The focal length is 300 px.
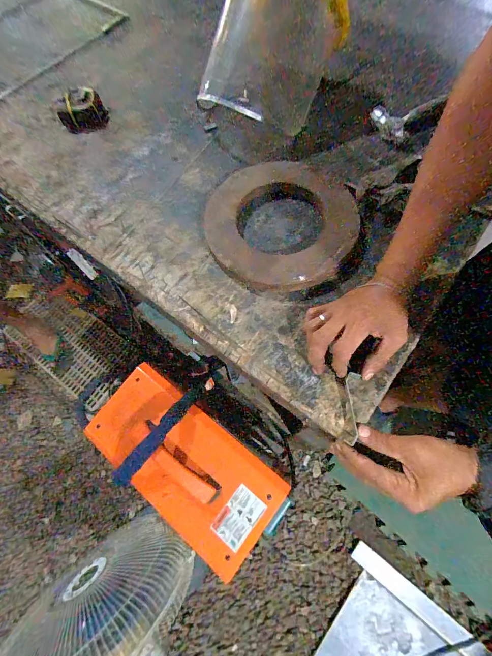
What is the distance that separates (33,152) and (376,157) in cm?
65.4

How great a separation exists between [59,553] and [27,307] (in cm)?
86.9

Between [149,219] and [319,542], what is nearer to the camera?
[149,219]

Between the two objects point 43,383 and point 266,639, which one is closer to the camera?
point 266,639

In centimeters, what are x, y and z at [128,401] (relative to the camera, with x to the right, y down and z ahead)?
(-24.9, 15.7, 64.2)

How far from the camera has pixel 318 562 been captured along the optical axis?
98.9cm

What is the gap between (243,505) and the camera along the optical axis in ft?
1.784

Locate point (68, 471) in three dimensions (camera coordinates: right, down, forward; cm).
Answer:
(-66.6, 53.6, 113.7)

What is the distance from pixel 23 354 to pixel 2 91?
36.18 inches

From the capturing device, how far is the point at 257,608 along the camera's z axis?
95.7cm

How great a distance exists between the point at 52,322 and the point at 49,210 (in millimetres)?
828

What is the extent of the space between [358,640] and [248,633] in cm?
32.5

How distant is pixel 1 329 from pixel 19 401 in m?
0.308

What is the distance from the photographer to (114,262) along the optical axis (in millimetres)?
491

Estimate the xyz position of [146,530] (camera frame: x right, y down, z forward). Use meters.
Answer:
(-0.241, 0.492, 0.737)

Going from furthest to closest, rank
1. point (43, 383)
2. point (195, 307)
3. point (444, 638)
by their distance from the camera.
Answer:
point (43, 383) → point (444, 638) → point (195, 307)

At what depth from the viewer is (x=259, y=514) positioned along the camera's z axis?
21.11 inches

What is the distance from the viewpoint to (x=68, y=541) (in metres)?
1.041

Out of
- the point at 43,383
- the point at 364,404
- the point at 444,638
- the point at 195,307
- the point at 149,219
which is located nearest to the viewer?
the point at 364,404

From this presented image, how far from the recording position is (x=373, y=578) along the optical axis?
944 millimetres

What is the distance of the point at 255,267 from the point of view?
44.6 centimetres

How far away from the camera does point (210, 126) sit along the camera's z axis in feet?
1.930

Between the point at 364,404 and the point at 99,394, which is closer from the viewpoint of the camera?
the point at 364,404
